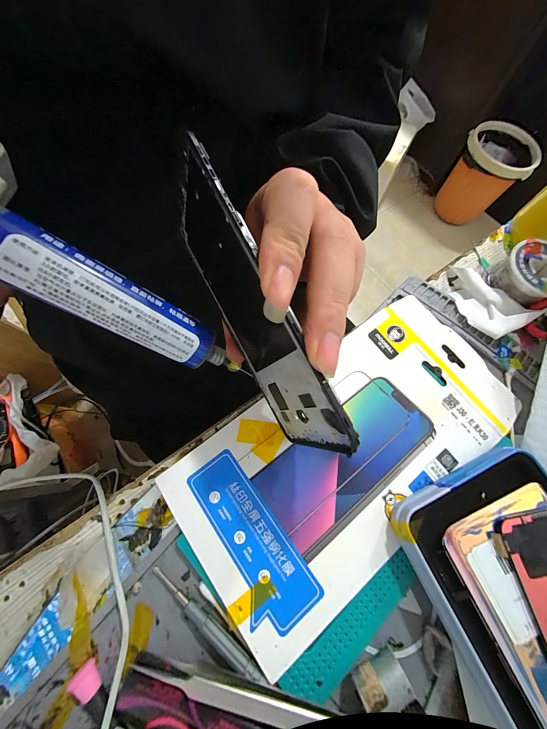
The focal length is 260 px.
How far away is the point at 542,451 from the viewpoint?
17.2 centimetres

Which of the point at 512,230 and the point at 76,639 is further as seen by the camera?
the point at 512,230

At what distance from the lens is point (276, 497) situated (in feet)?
0.518

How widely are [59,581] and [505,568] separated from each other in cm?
24.7

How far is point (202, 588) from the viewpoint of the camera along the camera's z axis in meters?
0.145

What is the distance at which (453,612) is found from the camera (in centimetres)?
13.0

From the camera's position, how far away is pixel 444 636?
0.470 feet

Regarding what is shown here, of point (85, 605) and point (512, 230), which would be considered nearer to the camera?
point (85, 605)

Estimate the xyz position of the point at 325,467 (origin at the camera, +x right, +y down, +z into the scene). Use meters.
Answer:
(0.033, 0.065, 0.164)

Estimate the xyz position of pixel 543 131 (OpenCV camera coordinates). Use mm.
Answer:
(1000, -860, 958)

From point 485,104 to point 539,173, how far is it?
0.327 metres

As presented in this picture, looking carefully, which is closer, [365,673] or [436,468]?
[365,673]

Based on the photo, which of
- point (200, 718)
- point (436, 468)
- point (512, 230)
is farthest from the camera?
point (512, 230)

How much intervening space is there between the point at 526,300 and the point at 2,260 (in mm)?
323

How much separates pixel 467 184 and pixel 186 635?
157.8 cm

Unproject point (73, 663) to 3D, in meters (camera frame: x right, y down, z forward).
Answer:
(-0.102, 0.152, 0.132)

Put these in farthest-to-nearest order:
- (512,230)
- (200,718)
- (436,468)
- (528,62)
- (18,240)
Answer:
(528,62) > (512,230) > (436,468) > (200,718) > (18,240)

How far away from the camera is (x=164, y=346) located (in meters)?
0.127

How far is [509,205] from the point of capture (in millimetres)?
1043

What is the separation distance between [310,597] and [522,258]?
0.284m

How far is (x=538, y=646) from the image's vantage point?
12.7cm

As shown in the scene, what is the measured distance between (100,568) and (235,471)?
0.093 m

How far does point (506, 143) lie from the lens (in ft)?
3.380
